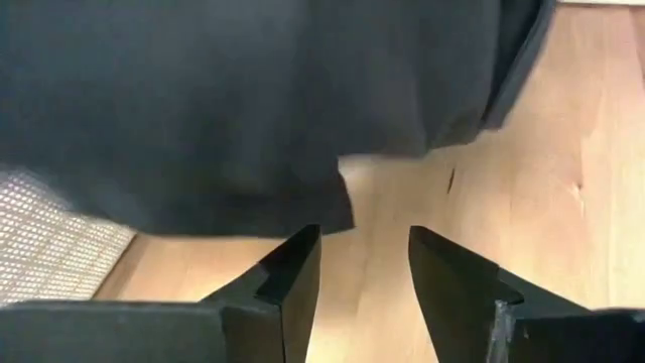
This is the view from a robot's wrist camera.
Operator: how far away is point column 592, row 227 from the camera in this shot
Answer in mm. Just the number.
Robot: 228
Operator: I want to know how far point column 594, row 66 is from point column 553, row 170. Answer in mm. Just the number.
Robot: 121
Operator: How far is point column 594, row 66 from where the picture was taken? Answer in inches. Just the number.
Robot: 11
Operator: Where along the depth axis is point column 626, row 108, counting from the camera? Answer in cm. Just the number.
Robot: 27
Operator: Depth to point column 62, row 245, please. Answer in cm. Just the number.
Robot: 22
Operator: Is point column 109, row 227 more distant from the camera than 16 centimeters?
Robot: yes
